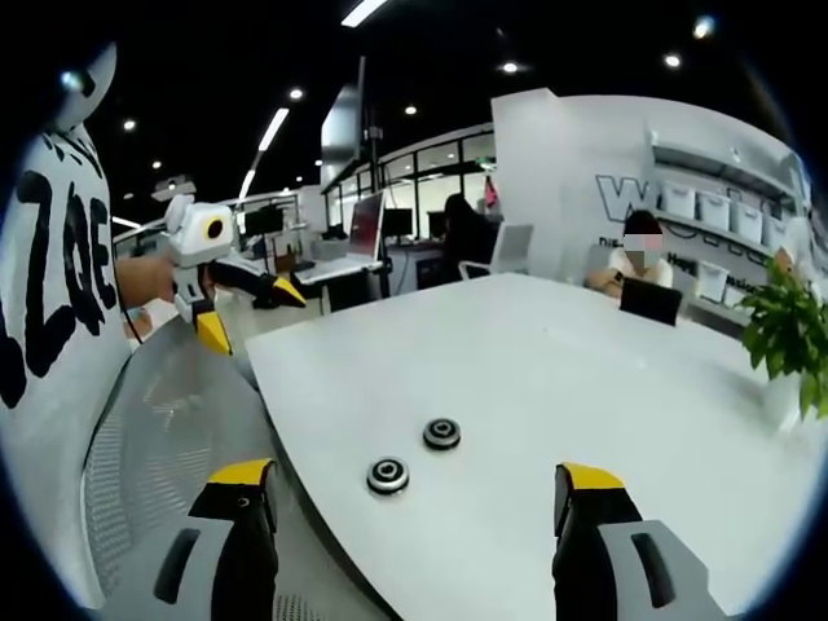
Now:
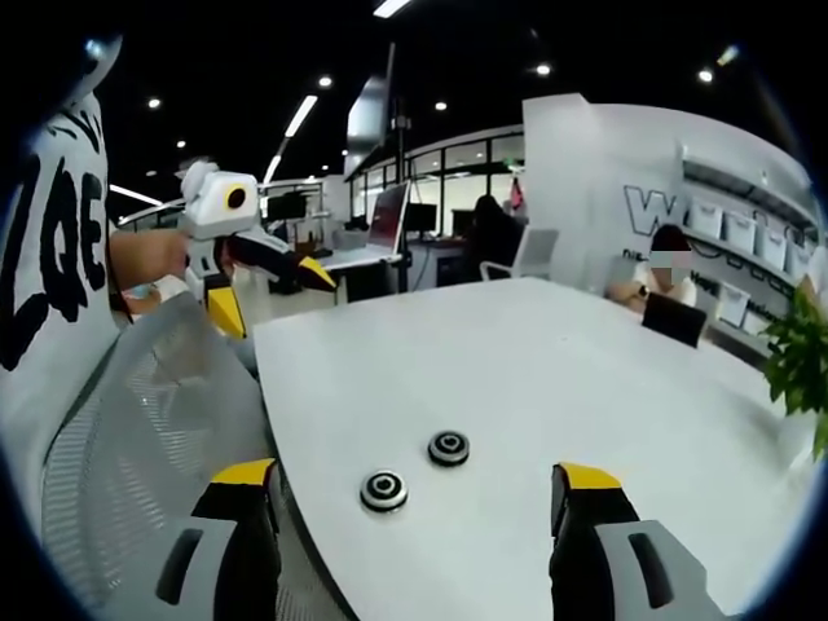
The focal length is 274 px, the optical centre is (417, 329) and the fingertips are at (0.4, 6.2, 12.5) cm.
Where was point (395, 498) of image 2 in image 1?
[398, 481]
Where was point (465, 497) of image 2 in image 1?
[461, 478]
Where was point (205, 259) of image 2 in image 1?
[190, 286]
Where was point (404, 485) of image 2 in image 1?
[405, 469]
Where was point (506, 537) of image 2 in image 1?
[503, 509]
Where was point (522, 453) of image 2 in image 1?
[510, 435]
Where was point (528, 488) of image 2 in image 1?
[519, 465]
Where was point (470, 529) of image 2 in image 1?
[468, 504]
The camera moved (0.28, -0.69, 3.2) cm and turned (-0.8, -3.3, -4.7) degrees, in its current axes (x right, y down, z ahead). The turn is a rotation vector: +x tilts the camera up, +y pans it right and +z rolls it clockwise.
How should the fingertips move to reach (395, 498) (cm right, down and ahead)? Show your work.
In image 1: (398, 481)
Lens distortion: too large to triangulate
Depth by eye ~ 20.2 cm
Right of the camera ~ -1.9 cm
Down from the camera ~ 14.5 cm
Offset = (right, down, depth) - fingertips = (-1.9, 14.5, 20.2) - (0.4, 6.2, 12.5) = (-2.3, 8.3, 7.7) cm
If I closed now, would that point be between the fingertips? no
